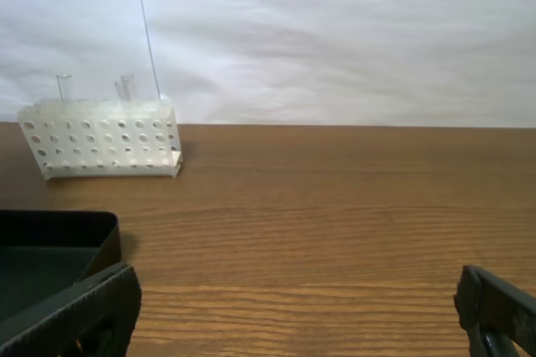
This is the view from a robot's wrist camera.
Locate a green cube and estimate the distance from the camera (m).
I don't see any green cube in this image.

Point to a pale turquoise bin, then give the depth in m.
There isn't a pale turquoise bin in this view.

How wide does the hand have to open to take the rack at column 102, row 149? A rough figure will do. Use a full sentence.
The width across the rack at column 102, row 149 works out to 0.10 m.

